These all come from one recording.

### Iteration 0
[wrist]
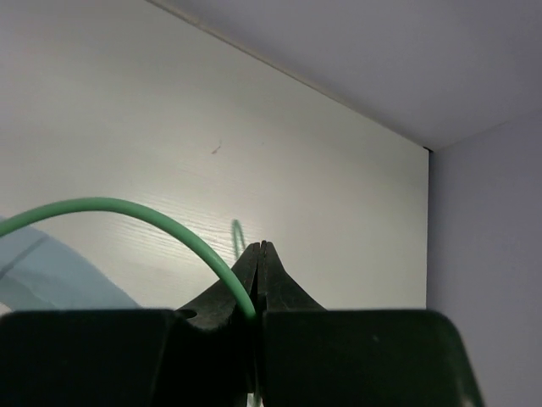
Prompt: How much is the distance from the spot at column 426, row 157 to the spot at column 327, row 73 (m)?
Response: 0.306m

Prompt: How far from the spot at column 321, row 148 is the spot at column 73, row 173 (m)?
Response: 0.376m


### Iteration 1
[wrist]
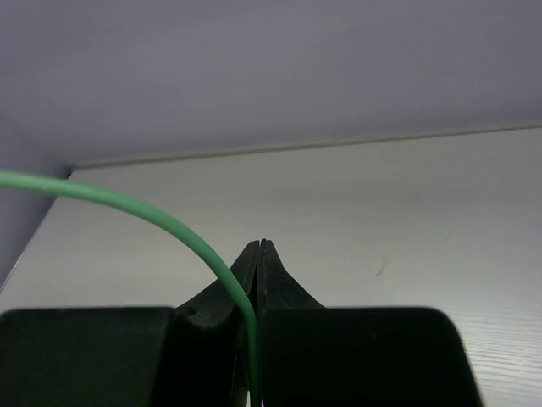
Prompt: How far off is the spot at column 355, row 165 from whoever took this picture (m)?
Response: 0.457m

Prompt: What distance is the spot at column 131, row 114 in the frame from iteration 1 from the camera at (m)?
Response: 0.537m


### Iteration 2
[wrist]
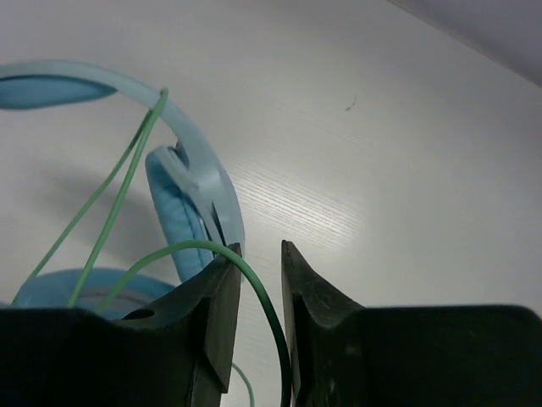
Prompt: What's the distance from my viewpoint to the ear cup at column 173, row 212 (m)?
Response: 0.203m

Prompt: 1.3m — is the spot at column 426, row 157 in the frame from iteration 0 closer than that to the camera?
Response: yes

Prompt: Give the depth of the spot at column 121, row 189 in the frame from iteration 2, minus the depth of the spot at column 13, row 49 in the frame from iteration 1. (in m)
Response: -0.104m

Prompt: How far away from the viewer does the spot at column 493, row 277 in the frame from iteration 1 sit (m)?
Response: 0.323m

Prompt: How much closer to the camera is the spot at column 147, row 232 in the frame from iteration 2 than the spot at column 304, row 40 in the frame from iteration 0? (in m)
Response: 0.141m

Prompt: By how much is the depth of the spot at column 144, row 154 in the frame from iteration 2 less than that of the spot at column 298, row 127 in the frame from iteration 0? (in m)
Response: 0.185m

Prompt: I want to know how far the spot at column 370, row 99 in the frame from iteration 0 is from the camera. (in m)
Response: 0.611m

